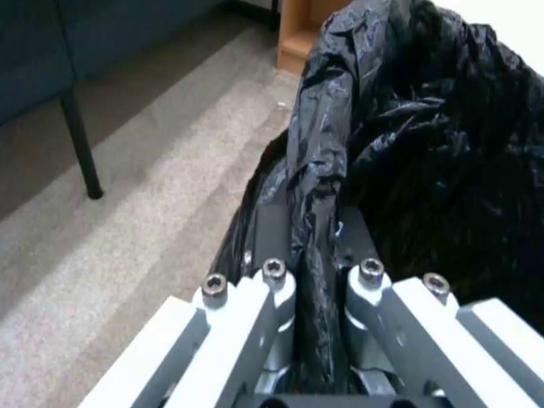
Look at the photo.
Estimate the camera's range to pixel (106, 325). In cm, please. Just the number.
46.9
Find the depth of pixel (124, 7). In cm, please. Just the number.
53.7
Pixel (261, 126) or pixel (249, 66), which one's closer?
pixel (261, 126)
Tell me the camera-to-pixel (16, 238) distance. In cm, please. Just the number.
54.4
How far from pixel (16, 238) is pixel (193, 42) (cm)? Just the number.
78.7
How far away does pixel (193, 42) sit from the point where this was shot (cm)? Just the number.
112.3
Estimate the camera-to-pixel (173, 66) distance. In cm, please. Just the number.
99.6
